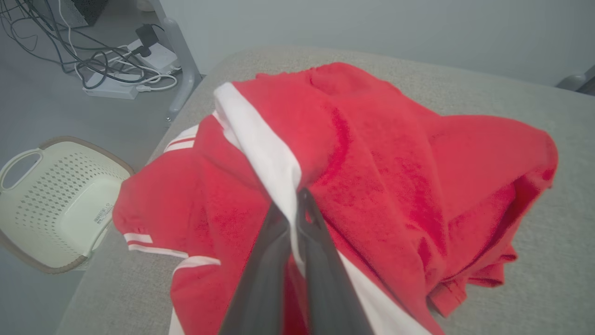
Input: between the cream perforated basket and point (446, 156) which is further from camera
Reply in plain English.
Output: Looks like the cream perforated basket.
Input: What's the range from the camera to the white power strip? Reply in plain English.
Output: 78 cm, roughly.
